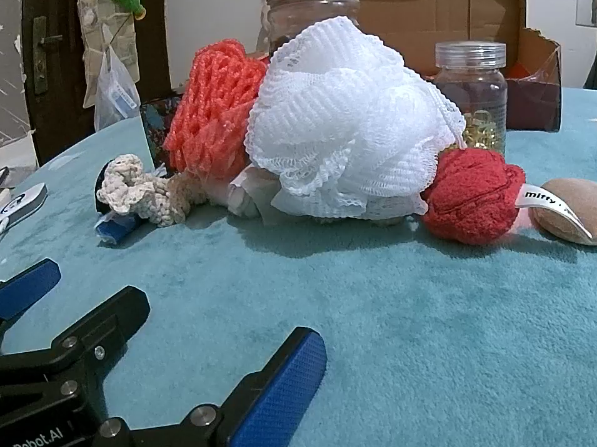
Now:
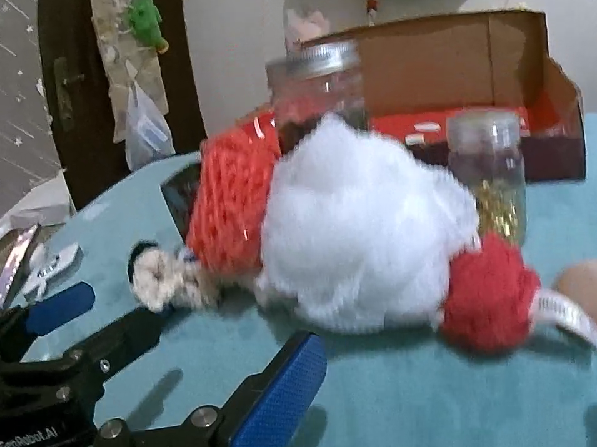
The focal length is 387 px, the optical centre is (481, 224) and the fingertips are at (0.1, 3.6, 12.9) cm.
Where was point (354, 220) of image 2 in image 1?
[350, 94]
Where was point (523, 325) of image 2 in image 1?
[510, 212]
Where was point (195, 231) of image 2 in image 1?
[176, 129]
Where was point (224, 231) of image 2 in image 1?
[207, 128]
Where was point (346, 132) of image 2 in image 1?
[347, 22]
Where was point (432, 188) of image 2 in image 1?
[423, 88]
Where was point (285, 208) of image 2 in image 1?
[278, 89]
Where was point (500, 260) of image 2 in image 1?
[485, 159]
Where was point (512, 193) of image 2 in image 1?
[492, 122]
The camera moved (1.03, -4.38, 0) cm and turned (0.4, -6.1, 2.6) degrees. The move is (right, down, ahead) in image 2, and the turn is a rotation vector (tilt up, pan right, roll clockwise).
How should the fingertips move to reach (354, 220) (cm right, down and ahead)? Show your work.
Match in image 1: (350, 94)
Lens distortion: too large to triangulate
Depth by eye: about 13.4 cm
Right of the camera: about -4.6 cm
Down from the camera: about -0.1 cm
Offset = (right, down, depth) - fingertips = (-4.6, -0.1, 13.4) - (0.1, 3.6, 12.9) = (-4.7, -3.7, 0.5) cm
Would closing now pinch that exact spot? no
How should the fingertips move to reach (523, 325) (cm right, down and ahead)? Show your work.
Match in image 1: (510, 212)
Lens distortion: small
Corrected for the turn = (510, 212) rotated by (-0.4, 6.1, -2.6) degrees = (551, 212)
Parallax in y = 212 - 325 = -113 px
Pixels from centre = 212 - 224 = -12 px
Depth = (focal length * move down - pixels from centre * move ahead) / parallax = (387 * (-4.38) - (-12) * 0) / (-113) = (-1695.06 - 0) / (-113) = -1695.06 / (-113) = 15.0 cm
Right of the camera = (x - centre x) * depth / focal length = (523 - 481) * 15.0 / 387 = 1.6 cm
Down from the camera = (y - centre y) * depth / focal length = (325 - 224) * 15.0 / 387 = 3.9 cm
Offset = (right, down, depth) - fingertips = (1.6, 3.9, 15.0) - (0.1, 3.6, 12.9) = (1.5, 0.3, 2.1) cm
Would closing now pinch that exact spot? no
